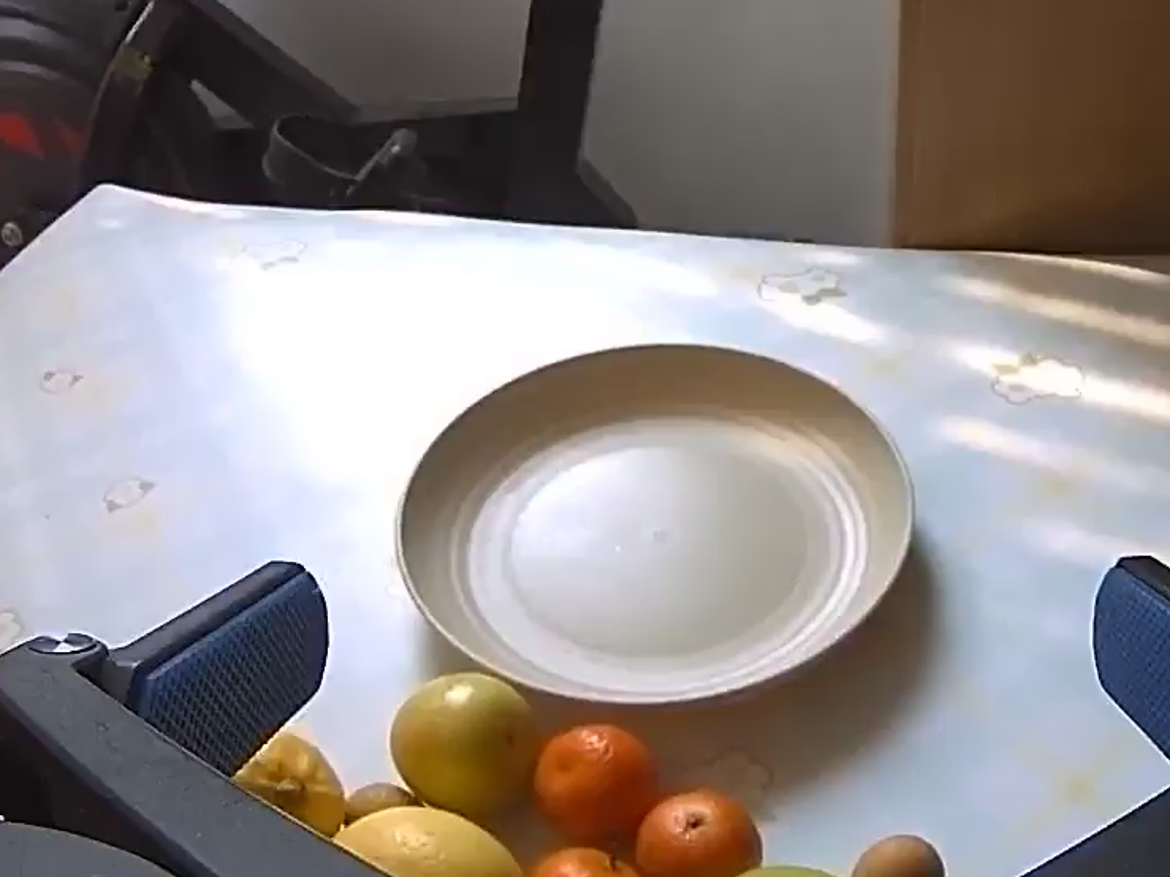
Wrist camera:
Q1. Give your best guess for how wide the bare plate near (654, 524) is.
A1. about 19.4 centimeters

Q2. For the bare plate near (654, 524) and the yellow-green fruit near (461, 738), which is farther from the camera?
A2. the bare plate

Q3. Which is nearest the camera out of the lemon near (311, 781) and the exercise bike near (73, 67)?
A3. the lemon

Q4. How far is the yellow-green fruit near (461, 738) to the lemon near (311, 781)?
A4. about 5.0 centimeters

